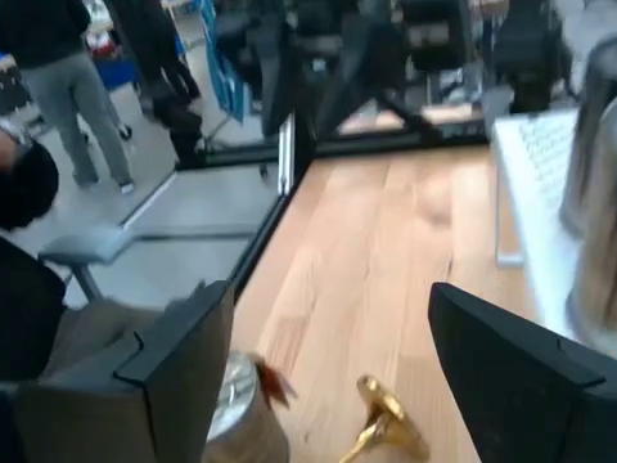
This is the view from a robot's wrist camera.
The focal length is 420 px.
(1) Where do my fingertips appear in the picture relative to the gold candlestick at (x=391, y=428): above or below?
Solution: In the picture, the fingertips are above the gold candlestick at (x=391, y=428).
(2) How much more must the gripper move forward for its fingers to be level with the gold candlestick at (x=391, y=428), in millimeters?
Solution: Estimated 119 millimeters.
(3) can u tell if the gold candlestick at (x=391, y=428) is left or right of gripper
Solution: It's right for the gold candlestick at (x=391, y=428).
